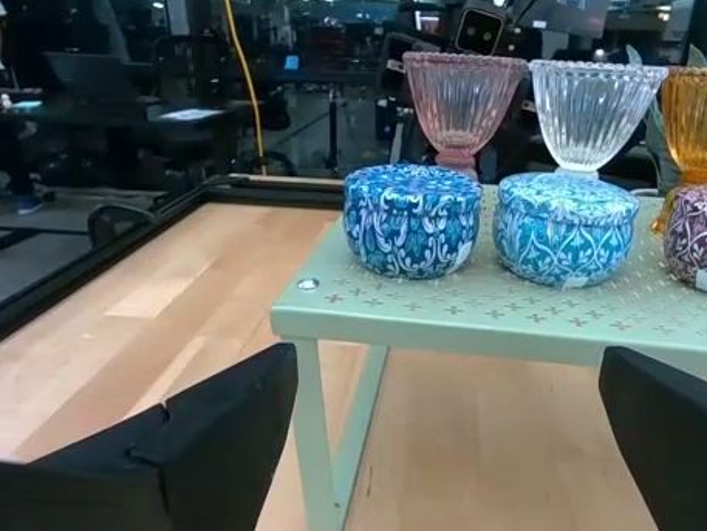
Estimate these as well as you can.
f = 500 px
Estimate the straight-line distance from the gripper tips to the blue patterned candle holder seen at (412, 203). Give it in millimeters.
103 millimeters
